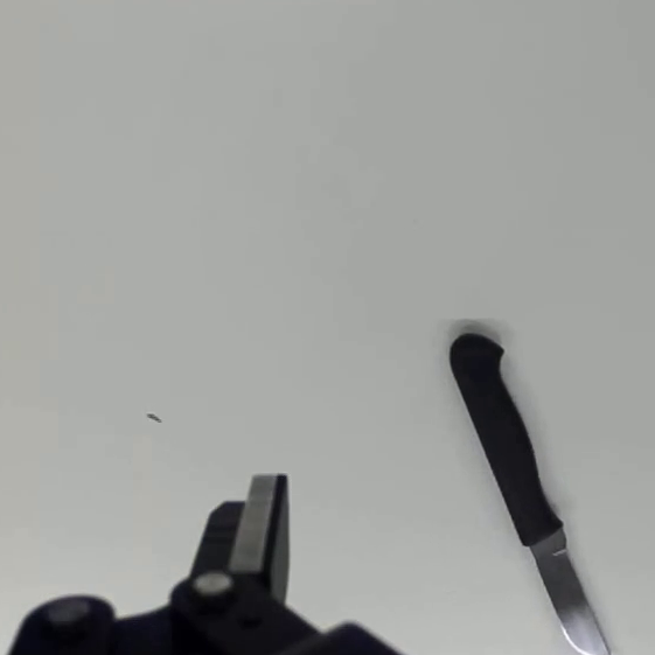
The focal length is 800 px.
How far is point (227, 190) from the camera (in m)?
0.364
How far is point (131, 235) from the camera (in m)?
0.372
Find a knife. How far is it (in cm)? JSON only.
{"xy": [537, 511], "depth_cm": 36.8}
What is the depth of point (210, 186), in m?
0.364
